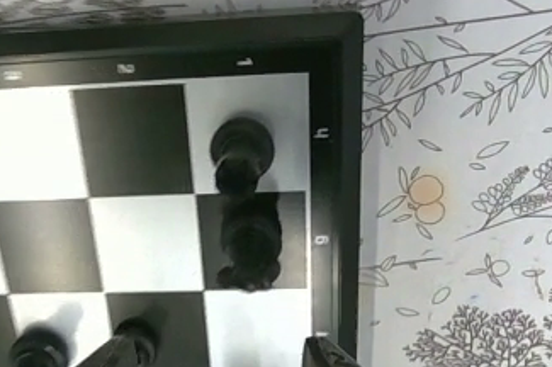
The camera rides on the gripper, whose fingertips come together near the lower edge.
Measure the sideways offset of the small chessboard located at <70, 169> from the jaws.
0.042 metres left.
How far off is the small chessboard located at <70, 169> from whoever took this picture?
0.191 metres.
